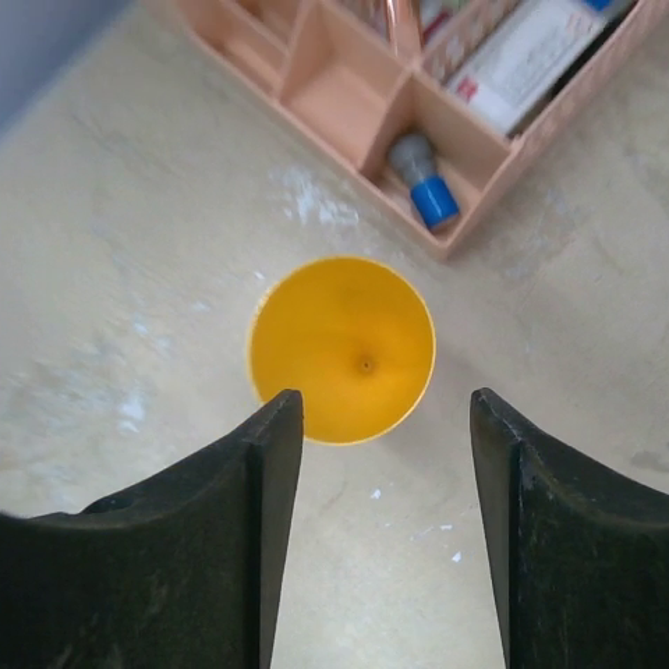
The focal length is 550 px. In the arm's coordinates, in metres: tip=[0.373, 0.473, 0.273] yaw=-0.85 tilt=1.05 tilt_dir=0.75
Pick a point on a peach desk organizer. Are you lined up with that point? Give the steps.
Peach desk organizer: at (311, 56)
Spot straight below the gripper: (398, 411)
Gap right in the image ≈ -0.063 m
Gap up in the image ≈ 0.250 m
Image right, in the arm's axes = (cos(yaw), sin(yaw)) = (cos(-0.85), sin(-0.85)) = (0.660, -0.751)
Image up, in the arm's axes = (-sin(yaw), cos(yaw)) = (0.751, 0.660)
Move = gap right × image right + gap up × image up = -0.063 × (0.660, -0.751) + 0.250 × (0.751, 0.660) = (0.146, 0.212) m
Target = tip + move = (0.373, 0.473) + (0.146, 0.212) = (0.519, 0.685) m
Distance to move = √(0.146² + 0.212²) = 0.257 m
Lined up (within 0.02 m)? 0.257 ≥ 0.02, so no
